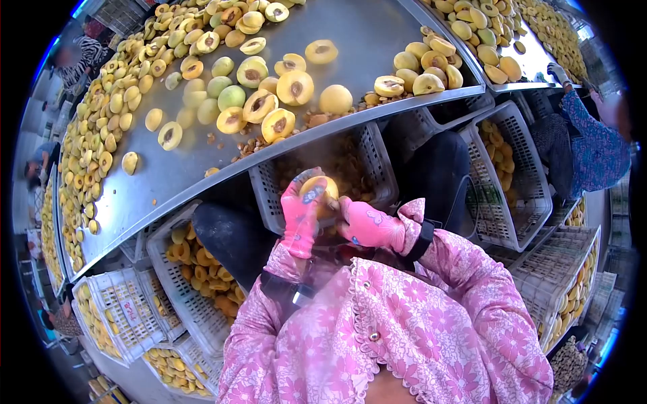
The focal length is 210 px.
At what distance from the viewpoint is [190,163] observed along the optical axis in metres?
0.424

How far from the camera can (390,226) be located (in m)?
0.297

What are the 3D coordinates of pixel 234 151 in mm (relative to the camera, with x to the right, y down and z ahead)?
(-203, -113, 408)

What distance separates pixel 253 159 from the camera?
1.165 feet

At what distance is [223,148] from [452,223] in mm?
499

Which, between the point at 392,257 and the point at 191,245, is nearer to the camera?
the point at 392,257

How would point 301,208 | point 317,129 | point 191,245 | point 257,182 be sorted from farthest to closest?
1. point 191,245
2. point 257,182
3. point 317,129
4. point 301,208

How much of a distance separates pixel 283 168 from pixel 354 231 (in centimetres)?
53.7

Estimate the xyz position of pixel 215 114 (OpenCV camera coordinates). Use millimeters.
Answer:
(-261, -206, 397)

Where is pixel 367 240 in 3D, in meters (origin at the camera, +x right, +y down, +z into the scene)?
(0.061, 0.057, 0.311)

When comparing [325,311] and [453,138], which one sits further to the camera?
[453,138]

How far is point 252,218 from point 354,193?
36.9 cm

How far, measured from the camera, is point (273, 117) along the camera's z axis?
345 millimetres

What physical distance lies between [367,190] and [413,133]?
287 millimetres

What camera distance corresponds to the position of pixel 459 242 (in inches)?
10.70

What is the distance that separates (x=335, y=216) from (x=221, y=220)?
0.216 m

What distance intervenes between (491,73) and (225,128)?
27.31 inches

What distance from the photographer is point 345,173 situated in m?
0.715

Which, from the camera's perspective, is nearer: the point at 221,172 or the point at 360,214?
the point at 360,214

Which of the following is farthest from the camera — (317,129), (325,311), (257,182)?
(257,182)

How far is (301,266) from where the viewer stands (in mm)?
328

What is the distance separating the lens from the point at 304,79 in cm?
36.4

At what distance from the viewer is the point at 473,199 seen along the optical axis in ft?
2.528
